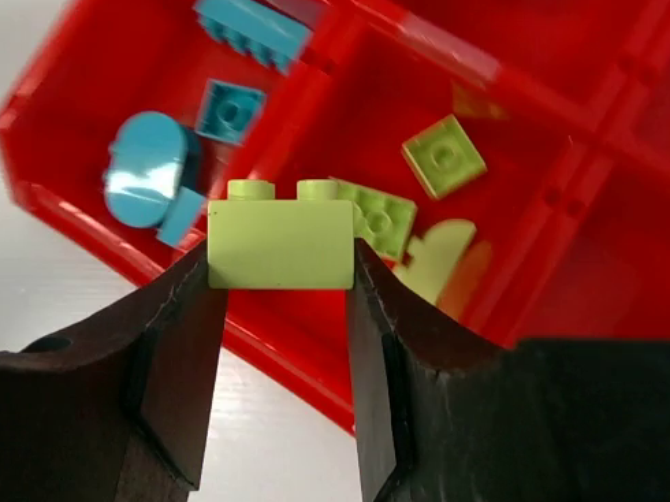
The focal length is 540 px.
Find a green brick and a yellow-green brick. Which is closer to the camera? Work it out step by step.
Green brick: at (445, 157), depth ≈ 28.1 cm
Yellow-green brick: at (268, 242), depth ≈ 11.2 cm
Comparison: 11.2 < 28.1
Closer: yellow-green brick
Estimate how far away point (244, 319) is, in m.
0.268
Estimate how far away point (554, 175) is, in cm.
22.3
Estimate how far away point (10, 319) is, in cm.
32.2
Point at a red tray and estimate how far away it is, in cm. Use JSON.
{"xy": [547, 51], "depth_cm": 29.9}
